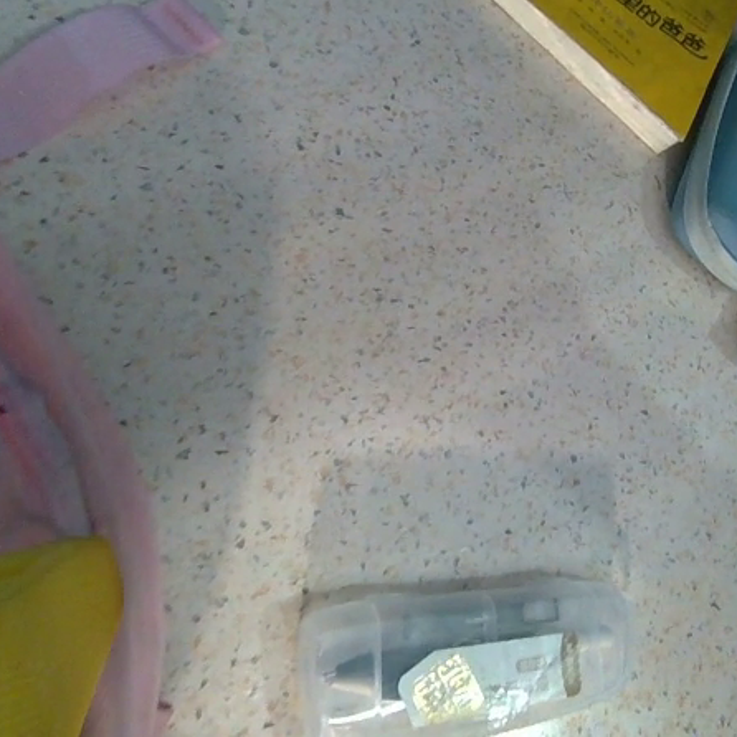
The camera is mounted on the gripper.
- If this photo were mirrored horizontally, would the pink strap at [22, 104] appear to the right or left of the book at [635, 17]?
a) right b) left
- a
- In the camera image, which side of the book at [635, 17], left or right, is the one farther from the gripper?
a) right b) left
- a
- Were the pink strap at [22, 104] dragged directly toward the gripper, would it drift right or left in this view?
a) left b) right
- b
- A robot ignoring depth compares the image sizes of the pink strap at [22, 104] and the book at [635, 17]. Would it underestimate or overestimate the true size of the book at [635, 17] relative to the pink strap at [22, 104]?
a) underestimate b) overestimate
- a
